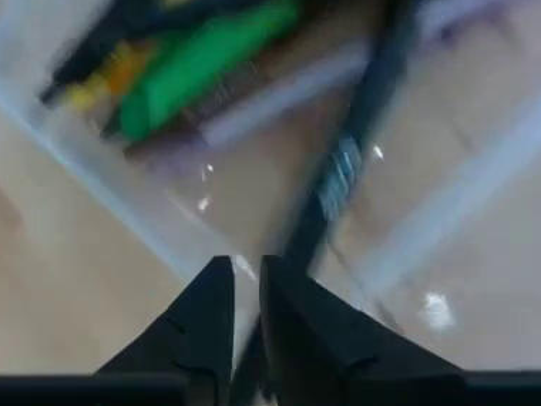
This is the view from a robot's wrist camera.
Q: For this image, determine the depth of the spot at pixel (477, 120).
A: About 16.9 cm from the camera.
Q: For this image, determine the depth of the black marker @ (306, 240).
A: About 15.8 cm from the camera.
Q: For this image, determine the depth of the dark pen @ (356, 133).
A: About 15.6 cm from the camera.
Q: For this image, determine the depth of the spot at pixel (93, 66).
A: About 14.5 cm from the camera.
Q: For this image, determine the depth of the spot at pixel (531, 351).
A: About 17.9 cm from the camera.
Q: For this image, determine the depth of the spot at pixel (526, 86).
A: About 16.7 cm from the camera.
